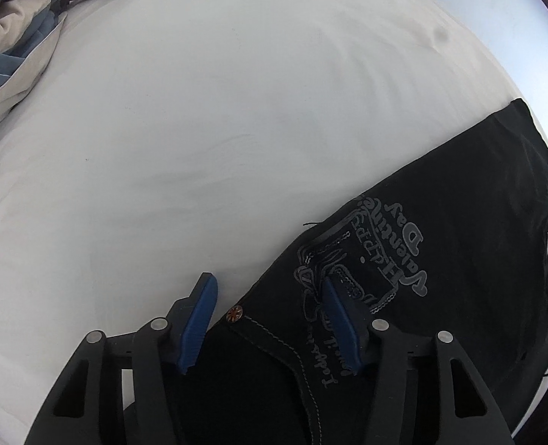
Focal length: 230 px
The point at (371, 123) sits 0.154 meters from the camera.
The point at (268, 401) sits 0.097 meters from the camera.
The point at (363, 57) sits 0.178 meters from the camera.
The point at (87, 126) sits 0.136 meters from the camera.
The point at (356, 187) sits 0.139 meters from the camera.
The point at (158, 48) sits 0.165 meters from the camera.
